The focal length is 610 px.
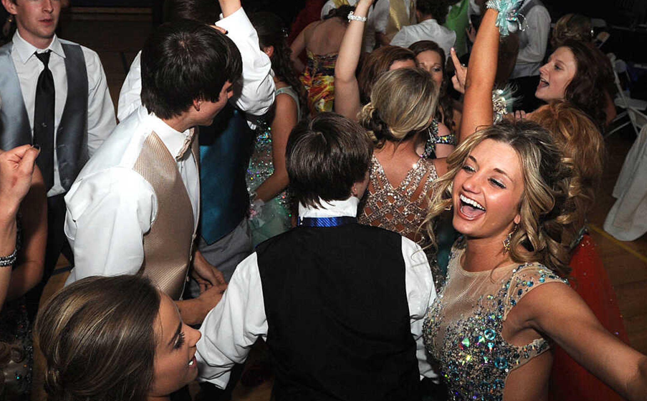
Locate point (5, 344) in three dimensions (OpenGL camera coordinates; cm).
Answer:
(-66, -30, -125)

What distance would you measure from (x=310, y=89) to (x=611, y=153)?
13.1 feet

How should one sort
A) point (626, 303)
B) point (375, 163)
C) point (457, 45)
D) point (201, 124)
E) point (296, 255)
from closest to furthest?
1. point (296, 255)
2. point (201, 124)
3. point (375, 163)
4. point (626, 303)
5. point (457, 45)

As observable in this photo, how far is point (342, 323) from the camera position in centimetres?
147

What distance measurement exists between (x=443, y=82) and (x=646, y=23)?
11253 millimetres

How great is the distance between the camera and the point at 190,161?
195 cm

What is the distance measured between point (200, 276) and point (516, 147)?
1288mm

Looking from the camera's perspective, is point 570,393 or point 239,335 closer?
point 239,335

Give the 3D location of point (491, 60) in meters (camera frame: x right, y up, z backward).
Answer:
(0.56, 0.46, -2.02)

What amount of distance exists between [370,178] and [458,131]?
0.77 metres

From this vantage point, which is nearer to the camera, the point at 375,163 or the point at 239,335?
the point at 239,335

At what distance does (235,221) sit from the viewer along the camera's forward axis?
253 cm

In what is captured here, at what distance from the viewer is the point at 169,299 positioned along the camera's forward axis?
4.07 feet

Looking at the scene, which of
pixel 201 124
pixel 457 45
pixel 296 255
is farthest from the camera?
pixel 457 45

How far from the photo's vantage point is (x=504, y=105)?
2578mm

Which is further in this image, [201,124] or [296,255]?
[201,124]

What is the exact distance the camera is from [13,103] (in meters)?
2.46

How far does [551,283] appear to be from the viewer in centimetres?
140

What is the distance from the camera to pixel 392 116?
2226mm

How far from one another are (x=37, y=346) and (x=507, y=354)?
1.05 metres

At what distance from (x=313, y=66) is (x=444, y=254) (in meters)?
2.18

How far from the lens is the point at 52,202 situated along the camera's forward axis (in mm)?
2643

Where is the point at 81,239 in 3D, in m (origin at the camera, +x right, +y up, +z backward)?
(-0.65, -0.11, -1.62)
